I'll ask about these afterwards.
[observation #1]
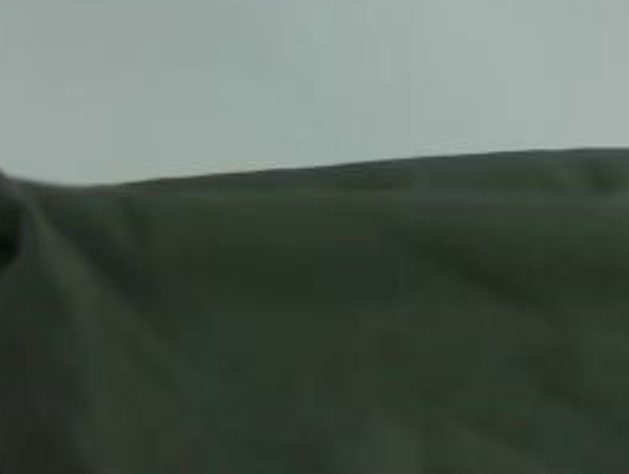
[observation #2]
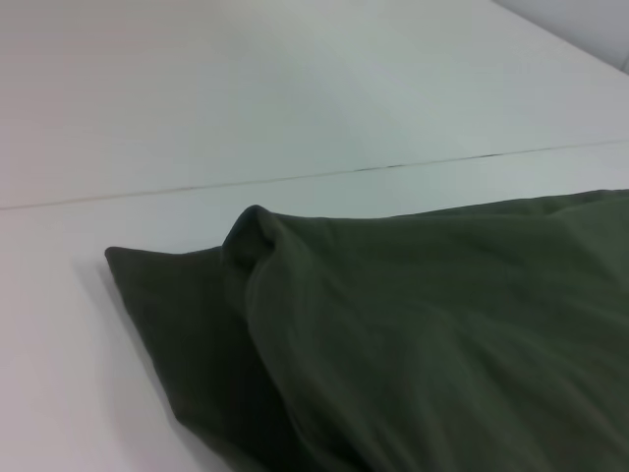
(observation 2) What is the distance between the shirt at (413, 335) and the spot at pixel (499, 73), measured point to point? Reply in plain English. Somewhere around 0.539 m.
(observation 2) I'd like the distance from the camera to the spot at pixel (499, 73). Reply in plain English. The spot at pixel (499, 73) sits about 0.752 m away.
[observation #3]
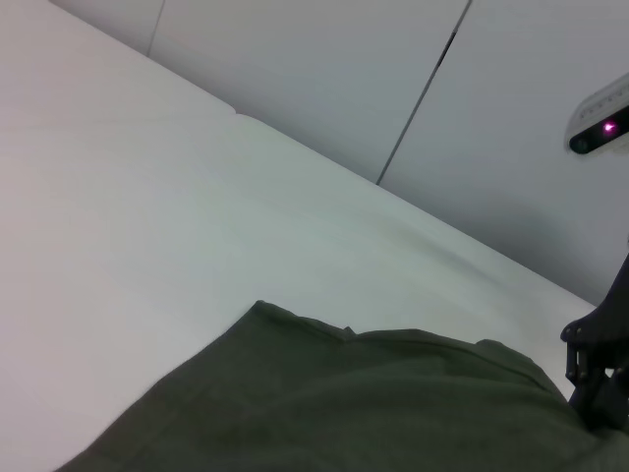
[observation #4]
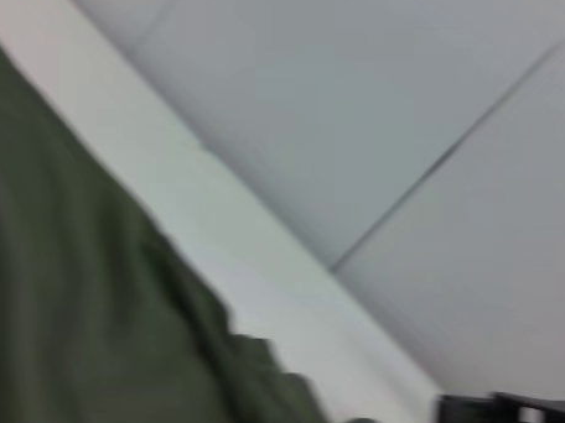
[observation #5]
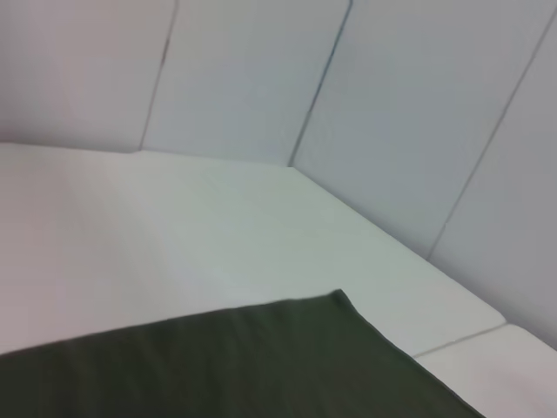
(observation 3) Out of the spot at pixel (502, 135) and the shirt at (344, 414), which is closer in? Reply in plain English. The shirt at (344, 414) is in front.
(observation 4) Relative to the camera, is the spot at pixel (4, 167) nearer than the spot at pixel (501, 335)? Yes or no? yes
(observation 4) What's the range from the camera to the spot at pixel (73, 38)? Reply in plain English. That's 0.880 m.
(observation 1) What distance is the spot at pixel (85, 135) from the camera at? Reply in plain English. It's about 0.403 m away.
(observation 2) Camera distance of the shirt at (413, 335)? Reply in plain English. Looks like 0.316 m.
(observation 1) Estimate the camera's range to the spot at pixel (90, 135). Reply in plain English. The camera is 0.404 m from the spot at pixel (90, 135).
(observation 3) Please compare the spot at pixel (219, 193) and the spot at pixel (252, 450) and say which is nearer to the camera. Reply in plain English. It's the spot at pixel (252, 450).
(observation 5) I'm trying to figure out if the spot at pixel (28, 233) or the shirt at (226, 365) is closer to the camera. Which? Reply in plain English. The shirt at (226, 365) is closer to the camera.
